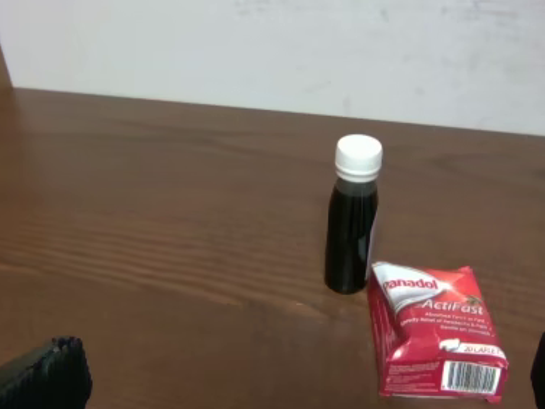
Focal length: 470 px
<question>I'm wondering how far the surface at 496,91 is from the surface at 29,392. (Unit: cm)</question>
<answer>58 centimetres.</answer>
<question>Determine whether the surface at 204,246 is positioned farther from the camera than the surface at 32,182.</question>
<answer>No.</answer>
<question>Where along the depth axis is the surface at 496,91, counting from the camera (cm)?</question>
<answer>54 centimetres.</answer>
